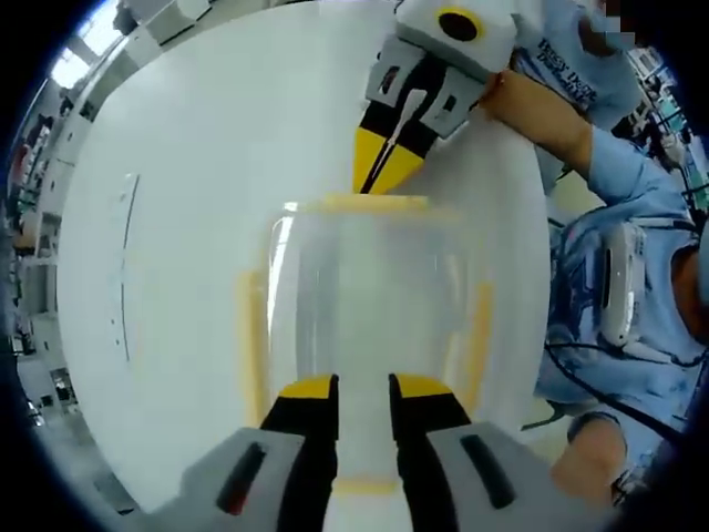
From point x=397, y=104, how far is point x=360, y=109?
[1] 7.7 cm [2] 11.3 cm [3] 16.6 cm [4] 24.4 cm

2

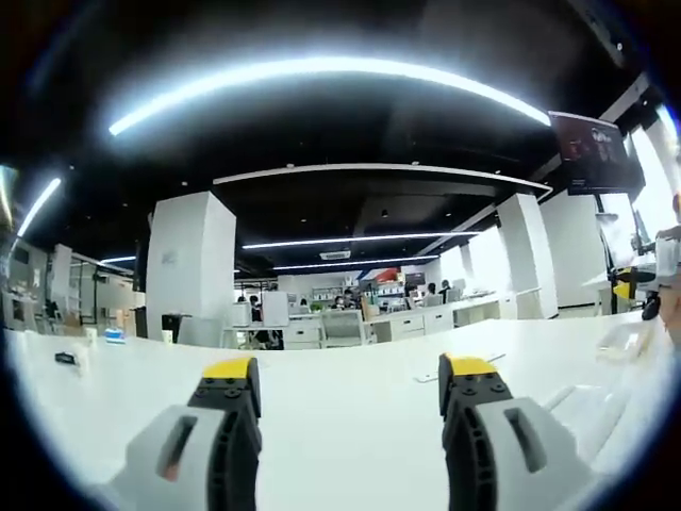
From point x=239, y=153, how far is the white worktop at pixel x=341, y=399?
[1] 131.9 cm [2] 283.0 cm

2

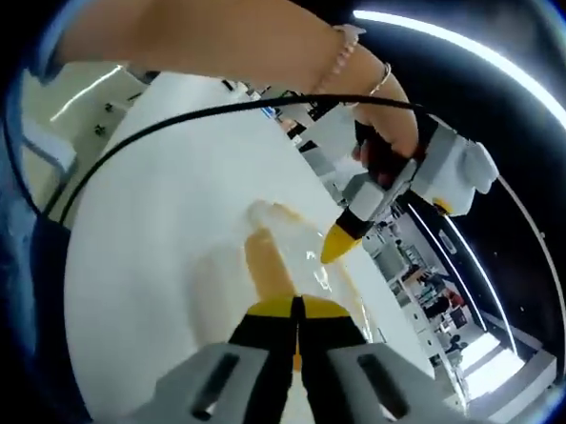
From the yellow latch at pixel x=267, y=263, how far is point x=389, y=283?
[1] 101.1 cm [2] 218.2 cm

2

